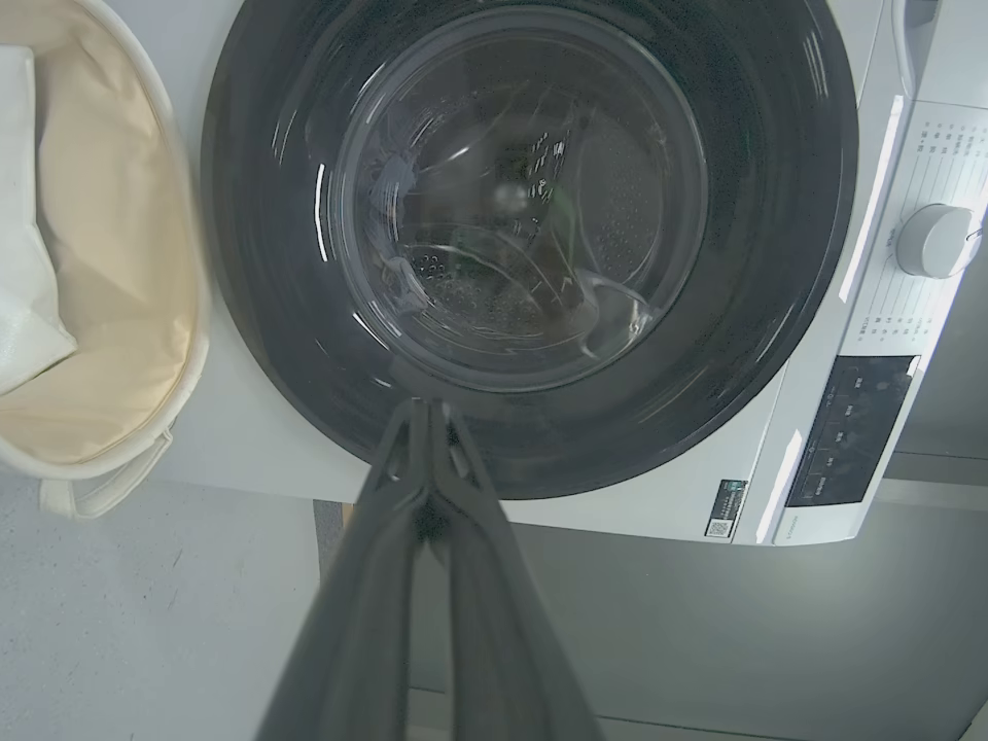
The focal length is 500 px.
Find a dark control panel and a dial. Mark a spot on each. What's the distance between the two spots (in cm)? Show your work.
Dark control panel: pixel (850, 426), depth ≈ 45.0 cm
Dial: pixel (937, 241), depth ≈ 36.5 cm
Difference across the image ≈ 14.7 cm
Depth difference = 45.0 - 36.5 = 8.5 cm
Distance = √(difference across the image² + depth difference²) = √(14.7² + 8.5²) = 17.0 cm
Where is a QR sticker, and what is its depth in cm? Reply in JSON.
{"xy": [722, 510], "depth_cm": 49.8}
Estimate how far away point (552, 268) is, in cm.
47.0
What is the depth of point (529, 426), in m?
0.475
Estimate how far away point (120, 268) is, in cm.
45.6
